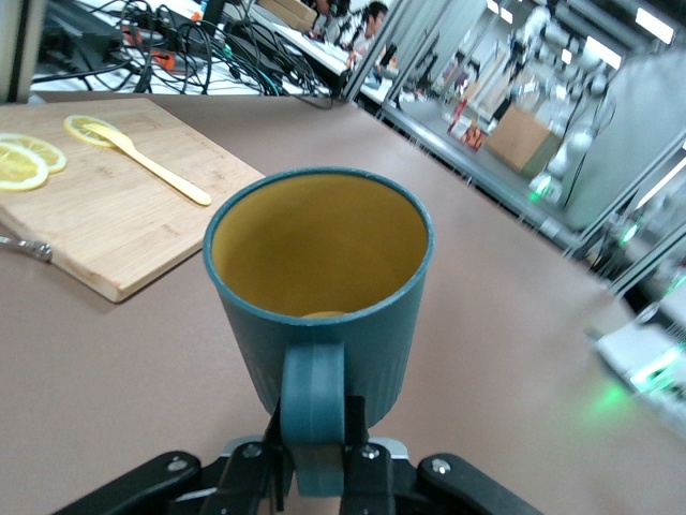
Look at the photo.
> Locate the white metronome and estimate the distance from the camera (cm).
white metronome not found
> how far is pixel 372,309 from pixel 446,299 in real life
roughly 54.3 cm
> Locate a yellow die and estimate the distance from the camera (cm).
not in the image
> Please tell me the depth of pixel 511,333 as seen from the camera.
roughly 67.7 cm
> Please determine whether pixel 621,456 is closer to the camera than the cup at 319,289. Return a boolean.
false
